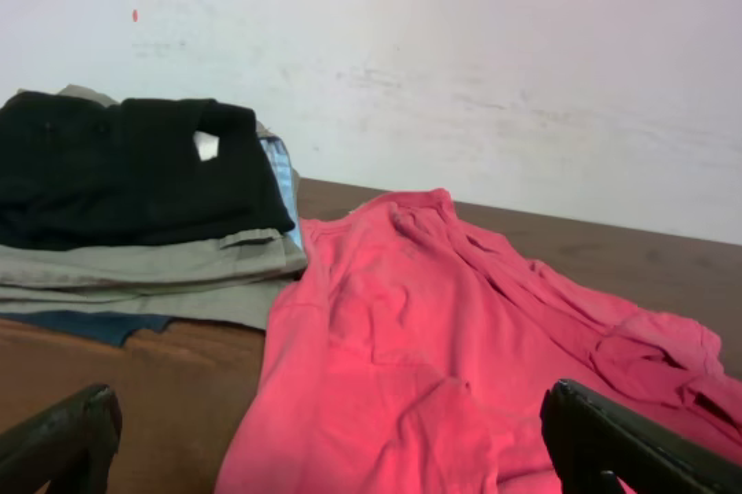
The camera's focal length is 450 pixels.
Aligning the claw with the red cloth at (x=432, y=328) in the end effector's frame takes 8 cm right and 16 cm down.
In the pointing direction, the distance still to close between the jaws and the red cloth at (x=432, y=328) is 24 cm.
